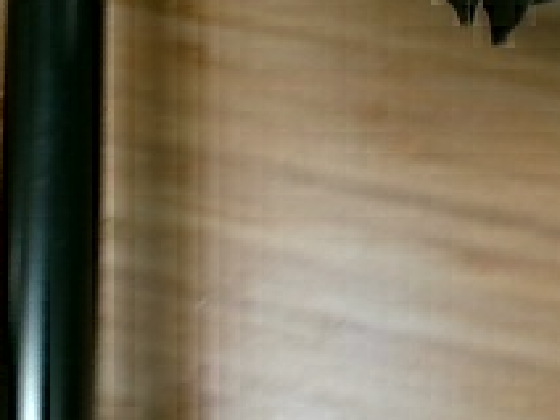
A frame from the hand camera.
- what depth is the spot at 51,186 at
- Approximately 179 mm.
- hey which is further back, pixel 64,133 or pixel 162,276
- Probably pixel 162,276.
- How much distance separates the camera from pixel 431,11?
- Roughly 240 mm from the viewpoint.
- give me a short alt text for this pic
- blurry close-up of a wood-grain surface
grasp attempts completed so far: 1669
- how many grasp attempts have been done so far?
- 1669 grasp attempts have been completed so far.
- Depth of pixel 133,27 from the viewer?
- 251 mm or so.
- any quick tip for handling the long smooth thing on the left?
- grip it firmly, it looks slick
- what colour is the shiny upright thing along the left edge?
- It's black, with a pale shine near the bottom.
